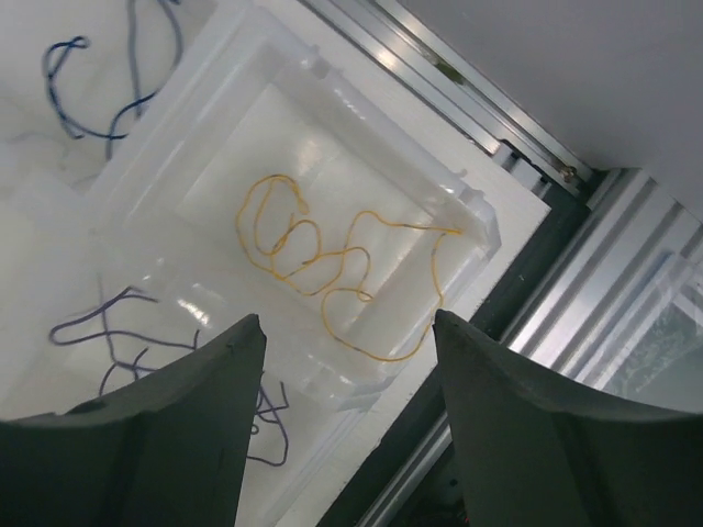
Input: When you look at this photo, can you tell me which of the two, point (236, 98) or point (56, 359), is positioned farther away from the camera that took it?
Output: point (56, 359)
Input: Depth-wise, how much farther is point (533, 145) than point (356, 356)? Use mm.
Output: 62 mm
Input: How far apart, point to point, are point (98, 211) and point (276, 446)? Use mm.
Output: 186 mm
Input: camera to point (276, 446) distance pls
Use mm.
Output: 286 mm
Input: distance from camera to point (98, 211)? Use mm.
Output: 183 mm
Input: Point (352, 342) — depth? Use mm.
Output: 272 mm
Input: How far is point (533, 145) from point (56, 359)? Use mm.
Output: 355 mm
